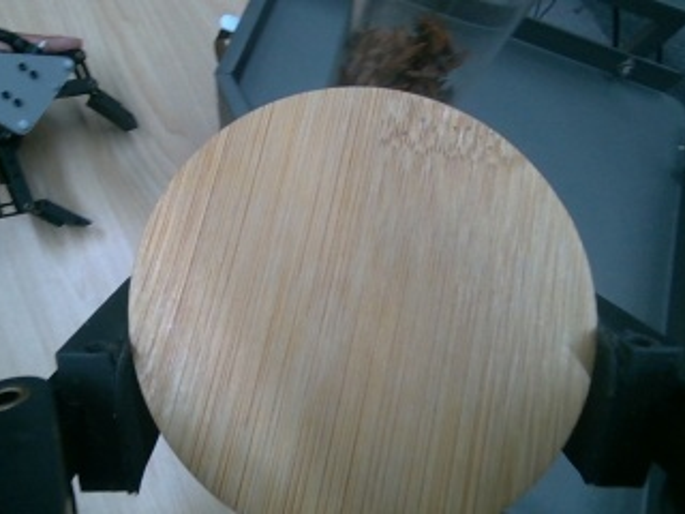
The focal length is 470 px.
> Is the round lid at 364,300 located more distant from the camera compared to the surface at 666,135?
Nope
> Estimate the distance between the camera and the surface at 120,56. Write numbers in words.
Four hundred thirteen millimetres
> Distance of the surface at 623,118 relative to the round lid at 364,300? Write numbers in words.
Three hundred thirty-five millimetres
